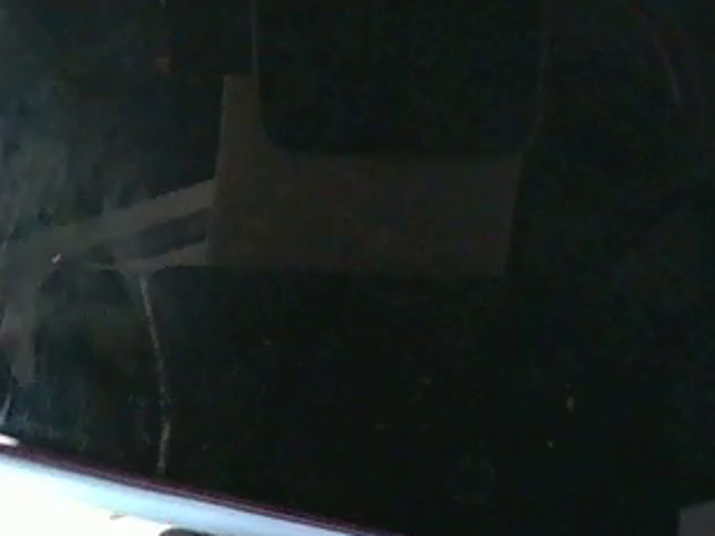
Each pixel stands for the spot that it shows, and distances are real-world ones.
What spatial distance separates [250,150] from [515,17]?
0.023m

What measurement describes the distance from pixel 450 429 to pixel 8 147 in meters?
0.044

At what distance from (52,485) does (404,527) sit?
3.1 centimetres

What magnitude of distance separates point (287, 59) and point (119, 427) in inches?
1.35

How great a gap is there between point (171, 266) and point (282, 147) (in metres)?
0.014

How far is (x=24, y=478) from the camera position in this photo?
3.43 inches

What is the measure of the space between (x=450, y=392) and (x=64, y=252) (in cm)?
3.4

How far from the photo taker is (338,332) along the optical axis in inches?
3.31

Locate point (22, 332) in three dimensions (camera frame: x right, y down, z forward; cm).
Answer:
(-2.9, 0.5, 8.3)

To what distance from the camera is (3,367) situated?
8.3 centimetres

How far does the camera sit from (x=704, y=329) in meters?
0.086

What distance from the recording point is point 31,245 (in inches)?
3.19

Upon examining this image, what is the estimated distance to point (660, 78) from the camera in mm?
81

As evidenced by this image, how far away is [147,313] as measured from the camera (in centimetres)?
8.3

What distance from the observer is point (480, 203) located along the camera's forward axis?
0.271ft

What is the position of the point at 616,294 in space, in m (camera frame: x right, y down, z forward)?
(0.020, 0.002, 0.085)

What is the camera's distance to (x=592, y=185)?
8.3cm

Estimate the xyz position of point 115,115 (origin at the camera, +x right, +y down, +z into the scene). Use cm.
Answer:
(-2.0, -1.2, 8.0)
